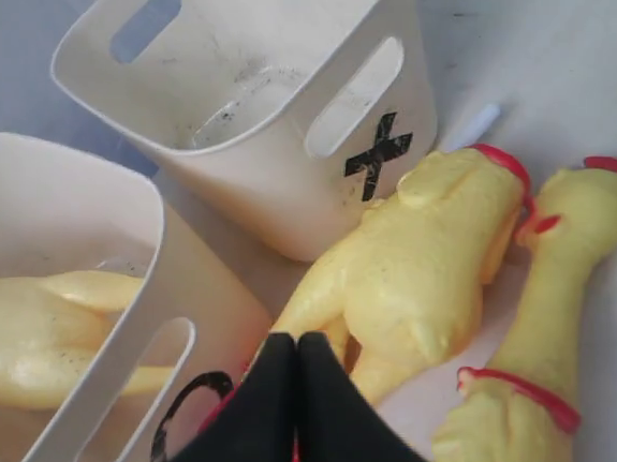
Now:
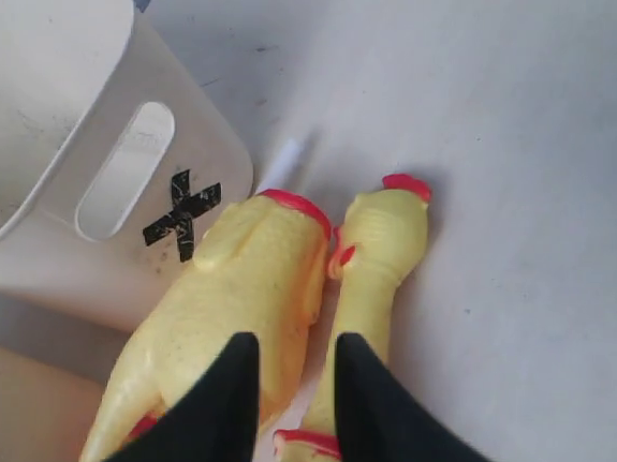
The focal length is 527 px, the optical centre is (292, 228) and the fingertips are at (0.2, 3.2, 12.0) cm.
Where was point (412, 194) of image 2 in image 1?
out of view
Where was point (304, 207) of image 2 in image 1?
[513, 167]
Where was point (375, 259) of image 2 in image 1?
[580, 232]
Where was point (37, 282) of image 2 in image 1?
[251, 185]
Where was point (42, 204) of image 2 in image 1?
[290, 112]
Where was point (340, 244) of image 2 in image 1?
[535, 213]
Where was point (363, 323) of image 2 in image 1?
[562, 289]
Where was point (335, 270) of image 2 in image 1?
[525, 237]
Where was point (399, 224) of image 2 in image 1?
[612, 203]
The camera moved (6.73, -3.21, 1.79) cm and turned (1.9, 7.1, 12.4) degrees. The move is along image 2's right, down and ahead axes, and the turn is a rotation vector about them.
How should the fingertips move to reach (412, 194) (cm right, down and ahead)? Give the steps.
Match in image 1: out of view, so can't triangulate
Depth by eye ≈ 28.6 cm
Right of the camera = (x − centre x) × depth ÷ focal length = (412 − 292) × 28.6 ÷ 527 = 6.5 cm
Down from the camera = (y − centre y) × depth ÷ focal length = (194 − 228) × 28.6 ÷ 527 = -1.8 cm
From the fingertips = (right, down, depth) − fingertips = (6.5, -1.8, 28.6) − (0.2, 3.2, 12.0) = (6.3, -5.0, 16.6) cm
Between the fingers? no
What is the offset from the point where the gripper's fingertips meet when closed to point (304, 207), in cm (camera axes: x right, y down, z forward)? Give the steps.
Match in image 1: (513, 167)
Lens distortion: small
Without the rotation = (513, 167) rotated by (-1.9, -7.1, -12.4) degrees = (424, 150)
Parallax in x = 424 − 304 = 120 px
Pixels from centre = 424 − 292 = 132 px
Depth = (focal length × move right − pixels from centre × move ahead) ÷ parallax = (527 × 6.73 − 132 × 1.79) ÷ 120 = (3546.71 − 236.28) ÷ 120 = 3310.43 ÷ 120 = 27.6 cm
Right of the camera = (x − centre x) × depth ÷ focal length = (304 − 292) × 27.6 ÷ 527 = 0.6 cm
Down from the camera = (y − centre y) × depth ÷ focal length = (207 − 228) × 27.6 ÷ 527 = -1.1 cm
From the fingertips = (right, down, depth) − fingertips = (0.6, -1.1, 27.6) − (0.2, 3.2, 12.0) = (0.4, -4.3, 15.6) cm
Between the fingers? no
